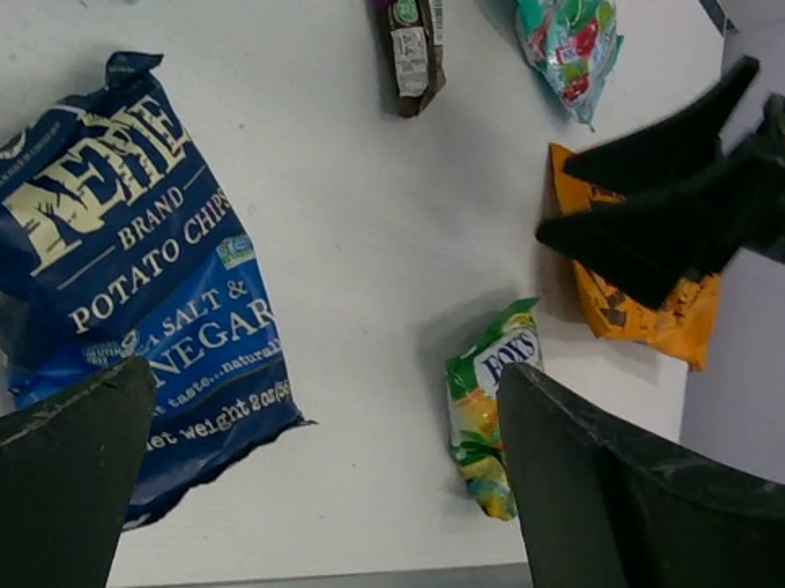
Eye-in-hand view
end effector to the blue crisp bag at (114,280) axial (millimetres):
81
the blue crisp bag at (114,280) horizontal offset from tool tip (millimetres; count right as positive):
-85
